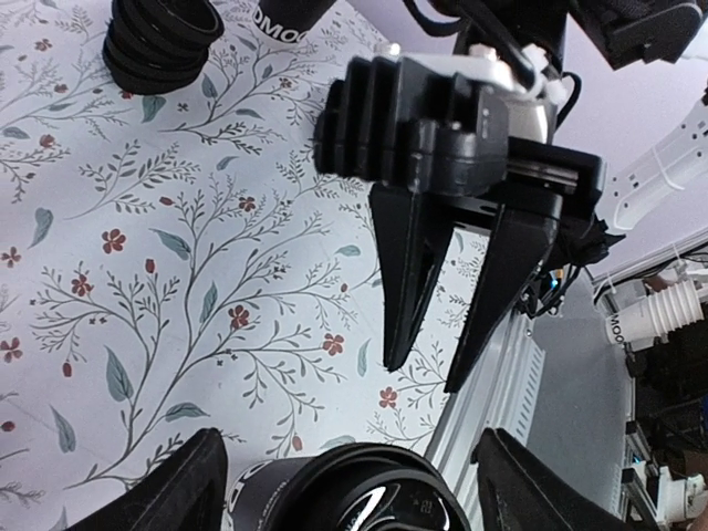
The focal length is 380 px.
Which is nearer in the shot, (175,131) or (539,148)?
(539,148)

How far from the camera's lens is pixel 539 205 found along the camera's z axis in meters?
0.119

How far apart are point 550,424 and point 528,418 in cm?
5.9

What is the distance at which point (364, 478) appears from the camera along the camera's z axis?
114 millimetres

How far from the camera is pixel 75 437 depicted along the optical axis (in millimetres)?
149

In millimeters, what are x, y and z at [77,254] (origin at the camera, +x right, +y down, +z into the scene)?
(-164, -3, 186)

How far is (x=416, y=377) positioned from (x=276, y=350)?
129mm

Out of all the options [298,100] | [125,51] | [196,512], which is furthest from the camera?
[298,100]

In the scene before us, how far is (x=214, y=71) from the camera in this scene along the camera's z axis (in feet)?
1.006

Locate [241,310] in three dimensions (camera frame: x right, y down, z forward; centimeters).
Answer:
(-7.2, 3.3, 24.0)

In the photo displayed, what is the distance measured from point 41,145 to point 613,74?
73.6 cm

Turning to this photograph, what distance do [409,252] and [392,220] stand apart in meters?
0.014

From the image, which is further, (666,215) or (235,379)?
(666,215)

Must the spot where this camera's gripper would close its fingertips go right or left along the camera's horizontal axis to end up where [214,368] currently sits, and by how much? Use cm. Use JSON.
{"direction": "left", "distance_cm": 8.4}

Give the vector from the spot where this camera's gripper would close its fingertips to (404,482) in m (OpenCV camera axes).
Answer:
(0.019, 0.028, 0.024)

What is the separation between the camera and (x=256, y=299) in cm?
25.0

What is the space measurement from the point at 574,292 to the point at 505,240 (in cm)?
59.2

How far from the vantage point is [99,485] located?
0.145 metres

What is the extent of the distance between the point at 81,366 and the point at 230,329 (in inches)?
3.85

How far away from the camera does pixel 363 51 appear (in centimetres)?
48.5

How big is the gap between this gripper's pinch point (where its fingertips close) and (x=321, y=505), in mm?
34

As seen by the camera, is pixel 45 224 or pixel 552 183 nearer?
pixel 552 183

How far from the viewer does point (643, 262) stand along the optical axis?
0.597 meters

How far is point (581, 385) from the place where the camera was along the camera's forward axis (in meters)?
0.492

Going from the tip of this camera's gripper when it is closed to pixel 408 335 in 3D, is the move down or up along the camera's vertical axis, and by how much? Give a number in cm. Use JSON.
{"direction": "up", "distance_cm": 1.9}

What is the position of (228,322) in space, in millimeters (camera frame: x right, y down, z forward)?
(-79, 40, 232)

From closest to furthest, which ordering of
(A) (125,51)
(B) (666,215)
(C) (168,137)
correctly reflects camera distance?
1. (A) (125,51)
2. (C) (168,137)
3. (B) (666,215)
